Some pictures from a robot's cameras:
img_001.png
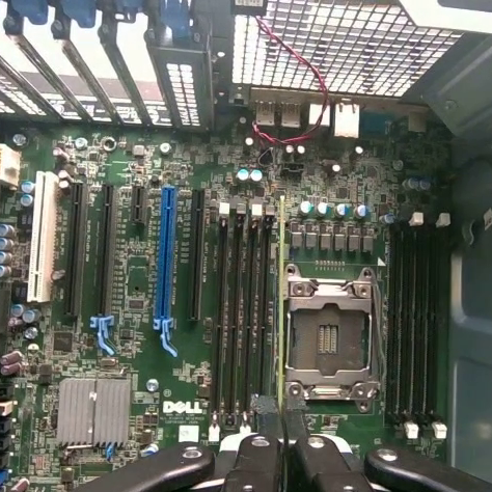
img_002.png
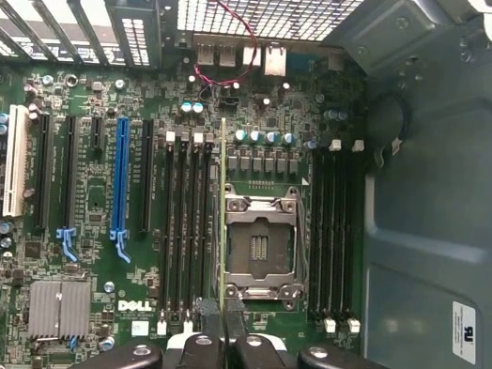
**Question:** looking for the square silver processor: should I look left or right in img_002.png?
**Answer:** left

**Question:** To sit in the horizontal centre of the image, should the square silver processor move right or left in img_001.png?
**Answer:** right

